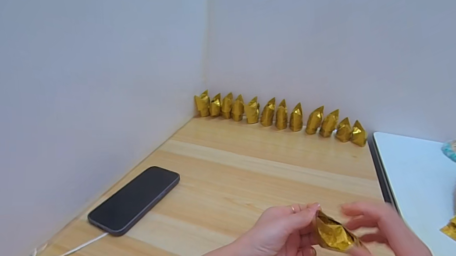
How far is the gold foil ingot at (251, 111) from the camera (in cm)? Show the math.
Edges: (255, 96), (255, 123)
True size ~ 7.6 cm
Size in the image = 123 - 96 = 27 px
Focal length ~ 250 px
Depth = focal length * true size / size in the image = 250 * 7.6 / 27 = 70.4 cm
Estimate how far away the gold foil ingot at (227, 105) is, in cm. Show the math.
Edges: (230, 92), (226, 118)
True size ~ 7.7 cm
Size in the image = sqrt((230 - 226)**2 + (118 - 92)**2) = 26 px
Depth = focal length * true size / size in the image = 250 * 7.7 / 26 = 74.0 cm
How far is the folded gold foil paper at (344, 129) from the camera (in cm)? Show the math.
Edges: (347, 117), (341, 141)
True size ~ 6.4 cm
Size in the image = sqrt((347 - 341)**2 + (141 - 117)**2) = 25 px
Depth = focal length * true size / size in the image = 250 * 6.4 / 25 = 64.0 cm
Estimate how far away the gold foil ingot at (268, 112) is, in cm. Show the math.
Edges: (272, 97), (267, 126)
True size ~ 8.0 cm
Size in the image = sqrt((272 - 267)**2 + (126 - 97)**2) = 29 px
Depth = focal length * true size / size in the image = 250 * 8.0 / 29 = 69.0 cm
